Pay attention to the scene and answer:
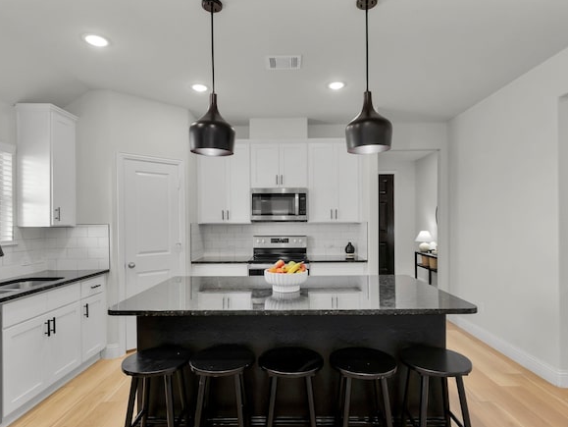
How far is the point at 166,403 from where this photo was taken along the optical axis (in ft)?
6.88

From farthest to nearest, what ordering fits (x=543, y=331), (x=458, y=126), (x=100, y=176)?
(x=458, y=126) → (x=100, y=176) → (x=543, y=331)

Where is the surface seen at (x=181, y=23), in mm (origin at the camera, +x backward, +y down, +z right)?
(-2542, -1304, -700)

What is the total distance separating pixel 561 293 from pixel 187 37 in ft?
11.8

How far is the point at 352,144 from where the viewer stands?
2187 mm

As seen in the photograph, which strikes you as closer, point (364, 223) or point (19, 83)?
point (19, 83)

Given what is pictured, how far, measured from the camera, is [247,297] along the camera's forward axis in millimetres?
2217

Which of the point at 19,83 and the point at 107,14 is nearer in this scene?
the point at 107,14

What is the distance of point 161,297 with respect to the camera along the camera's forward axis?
2.20 meters

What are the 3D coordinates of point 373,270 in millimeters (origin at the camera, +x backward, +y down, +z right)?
(-4468, 699, 1094)

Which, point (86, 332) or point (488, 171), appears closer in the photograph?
point (86, 332)

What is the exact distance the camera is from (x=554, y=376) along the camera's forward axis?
3.01 m

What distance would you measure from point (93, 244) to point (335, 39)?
9.84ft

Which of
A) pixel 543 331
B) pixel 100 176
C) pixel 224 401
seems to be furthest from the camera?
pixel 100 176

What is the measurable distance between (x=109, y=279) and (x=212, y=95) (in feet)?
7.96

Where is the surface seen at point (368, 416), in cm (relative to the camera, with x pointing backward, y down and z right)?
(-224, 126, 52)

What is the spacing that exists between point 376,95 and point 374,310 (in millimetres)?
2809

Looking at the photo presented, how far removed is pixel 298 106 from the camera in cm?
430

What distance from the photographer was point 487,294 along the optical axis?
13.3 ft

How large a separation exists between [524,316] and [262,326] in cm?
266

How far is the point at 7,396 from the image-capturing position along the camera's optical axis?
2393mm

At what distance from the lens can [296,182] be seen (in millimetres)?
4670

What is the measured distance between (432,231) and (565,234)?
3.43 metres
